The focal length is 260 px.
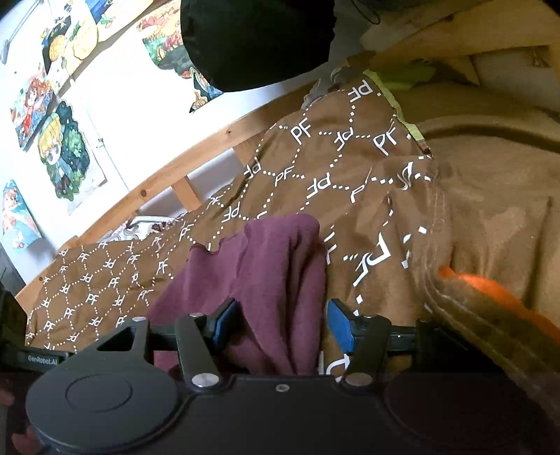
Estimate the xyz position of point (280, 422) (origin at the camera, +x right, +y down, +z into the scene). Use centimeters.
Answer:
(0.0, 3.7, 4.4)

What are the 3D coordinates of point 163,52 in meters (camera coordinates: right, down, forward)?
(-0.314, -0.499, 0.502)

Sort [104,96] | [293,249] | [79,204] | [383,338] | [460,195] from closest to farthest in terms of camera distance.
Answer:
[383,338] < [460,195] < [293,249] < [104,96] < [79,204]

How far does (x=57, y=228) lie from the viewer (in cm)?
71.8

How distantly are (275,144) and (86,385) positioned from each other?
14.59 inches

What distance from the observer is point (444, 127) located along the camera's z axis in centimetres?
17.8

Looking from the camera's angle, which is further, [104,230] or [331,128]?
[104,230]

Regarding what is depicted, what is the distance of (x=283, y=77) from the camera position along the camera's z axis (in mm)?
335

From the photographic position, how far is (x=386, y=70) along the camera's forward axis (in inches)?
10.49

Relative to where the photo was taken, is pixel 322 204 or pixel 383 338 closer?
pixel 383 338

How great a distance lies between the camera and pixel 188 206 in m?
0.631

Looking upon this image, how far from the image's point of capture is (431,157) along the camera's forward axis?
162mm

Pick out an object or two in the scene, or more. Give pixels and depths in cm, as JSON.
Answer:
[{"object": "garment", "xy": [280, 273], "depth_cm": 15.0}, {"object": "wooden bed rail", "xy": [157, 182], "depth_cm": 60.2}]

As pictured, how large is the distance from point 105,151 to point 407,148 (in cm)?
78.3

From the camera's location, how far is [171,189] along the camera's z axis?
0.623 m

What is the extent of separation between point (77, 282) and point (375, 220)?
0.648 metres

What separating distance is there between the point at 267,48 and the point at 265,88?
0.310 m

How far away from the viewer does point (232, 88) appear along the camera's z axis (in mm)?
346
